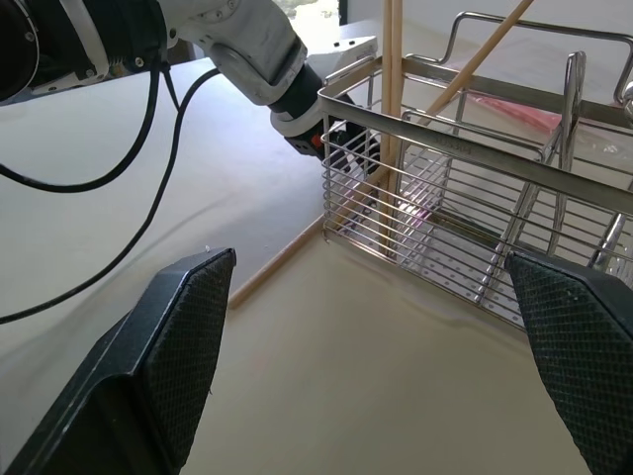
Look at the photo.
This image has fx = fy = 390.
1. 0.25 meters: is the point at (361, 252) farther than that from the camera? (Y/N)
Y
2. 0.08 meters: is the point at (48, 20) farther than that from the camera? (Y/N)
Y
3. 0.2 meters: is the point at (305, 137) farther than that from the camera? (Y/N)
Y
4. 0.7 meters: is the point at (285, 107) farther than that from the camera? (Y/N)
N
